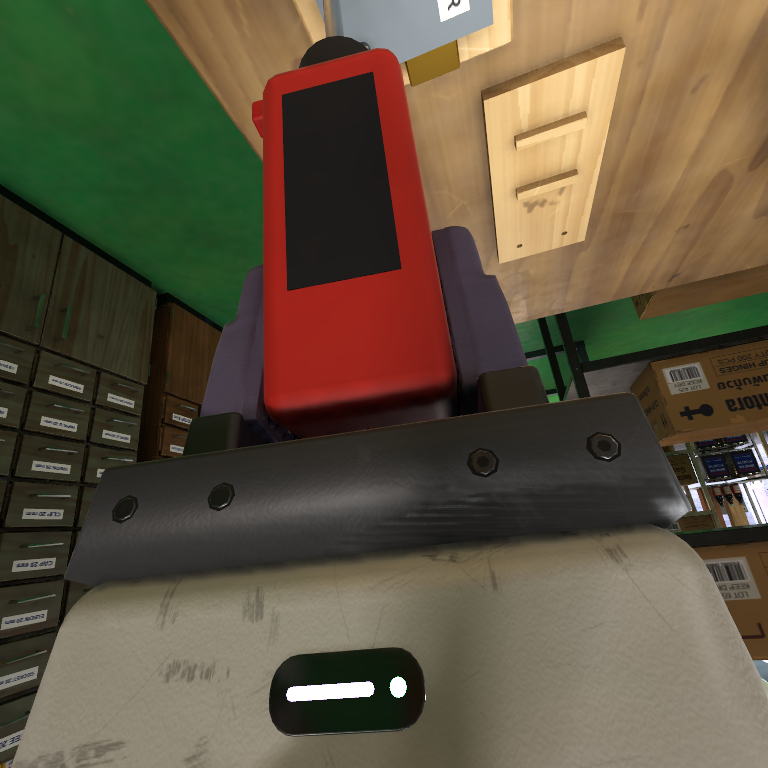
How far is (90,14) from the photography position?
3.040ft

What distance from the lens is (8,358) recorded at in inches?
46.62

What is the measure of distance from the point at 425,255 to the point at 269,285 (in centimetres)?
3.6

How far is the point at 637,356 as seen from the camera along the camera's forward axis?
1428 mm

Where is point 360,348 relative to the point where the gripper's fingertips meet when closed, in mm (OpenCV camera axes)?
(0, 20, -44)

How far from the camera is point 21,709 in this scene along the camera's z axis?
1046 mm

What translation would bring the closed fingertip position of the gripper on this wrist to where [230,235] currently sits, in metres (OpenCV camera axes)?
(-0.600, -0.558, 1.484)

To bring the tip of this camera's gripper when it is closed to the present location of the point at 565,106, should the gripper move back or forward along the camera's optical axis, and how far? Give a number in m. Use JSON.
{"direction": "forward", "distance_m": 0.197}

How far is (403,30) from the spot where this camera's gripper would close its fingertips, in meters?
0.20

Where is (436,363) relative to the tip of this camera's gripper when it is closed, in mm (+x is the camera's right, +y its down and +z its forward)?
(15, 24, -47)

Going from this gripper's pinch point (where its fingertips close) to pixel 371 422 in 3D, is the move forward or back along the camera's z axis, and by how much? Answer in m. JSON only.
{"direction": "back", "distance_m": 0.038}

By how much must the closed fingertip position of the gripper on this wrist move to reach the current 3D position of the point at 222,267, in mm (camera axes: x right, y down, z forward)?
(-700, -481, 1657)

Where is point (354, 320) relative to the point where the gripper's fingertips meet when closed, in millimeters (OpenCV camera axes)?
(-1, 14, -42)

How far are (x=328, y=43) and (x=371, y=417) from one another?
123mm

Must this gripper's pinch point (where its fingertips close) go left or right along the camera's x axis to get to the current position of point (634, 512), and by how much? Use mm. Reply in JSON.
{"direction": "right", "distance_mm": 39}

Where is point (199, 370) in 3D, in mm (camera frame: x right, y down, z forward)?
(-879, -64, 1947)

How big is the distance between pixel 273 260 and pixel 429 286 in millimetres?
38

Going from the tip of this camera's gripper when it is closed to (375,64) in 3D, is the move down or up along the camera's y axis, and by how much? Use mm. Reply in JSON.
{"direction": "up", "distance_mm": 60}

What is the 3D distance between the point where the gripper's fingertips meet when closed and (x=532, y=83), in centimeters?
28.9

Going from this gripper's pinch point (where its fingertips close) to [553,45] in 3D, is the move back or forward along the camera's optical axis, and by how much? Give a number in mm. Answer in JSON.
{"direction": "forward", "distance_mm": 165}
